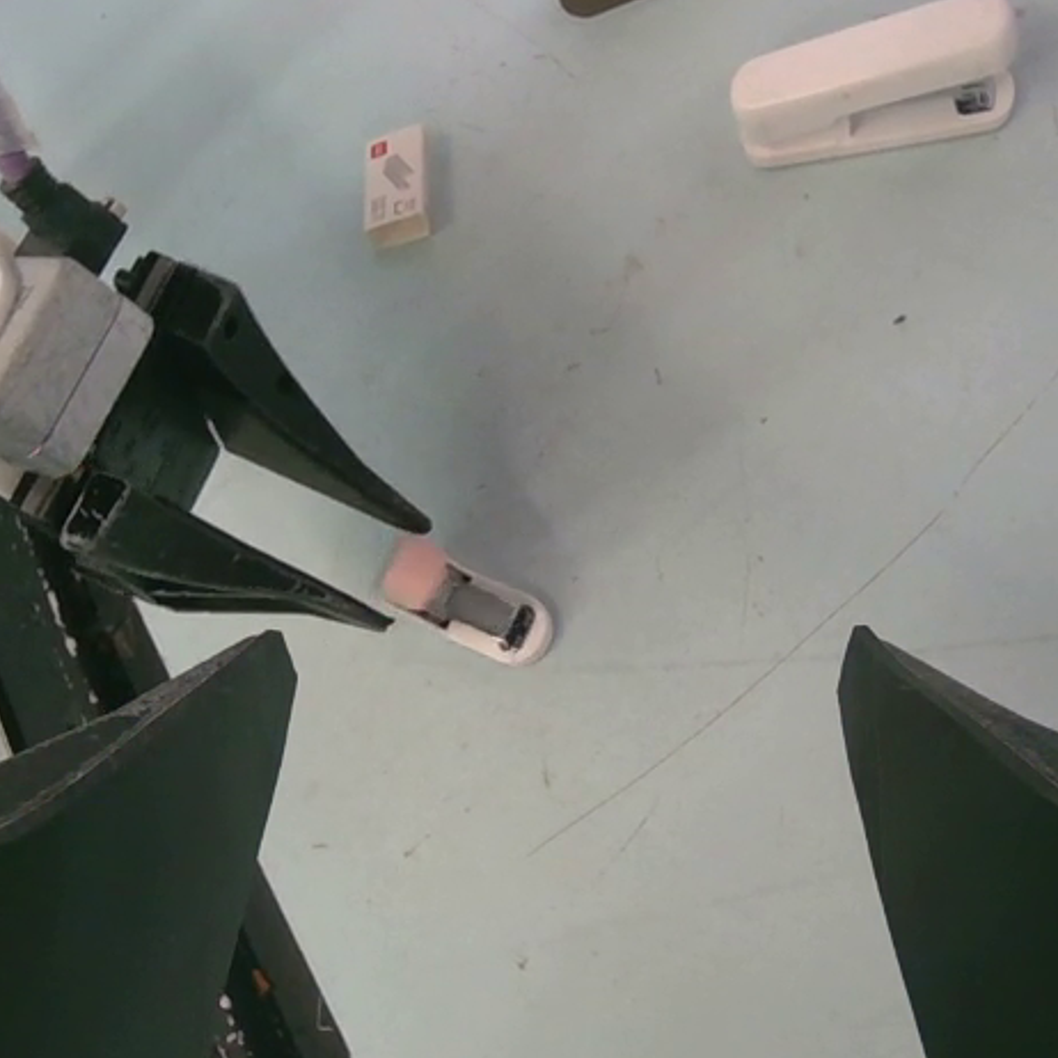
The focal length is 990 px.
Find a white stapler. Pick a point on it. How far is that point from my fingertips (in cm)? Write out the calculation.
Where the fingertips would meet: pixel (561, 660), depth ≈ 14.9 cm
White stapler: pixel (896, 83), depth ≈ 36.8 cm
Forward = object depth − fingertip depth = 36.8 − 14.9 = 21.9 cm
Right of the fingertips ≈ 12.3 cm
Down from the fingertips ≈ -19.1 cm
Total distance = √(forward² + right² + down²) = √(21.9² + 12.3² + (-19.1)²) = 31.6 cm
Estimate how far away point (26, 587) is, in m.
0.469
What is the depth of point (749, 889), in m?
0.327
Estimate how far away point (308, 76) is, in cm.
52.8
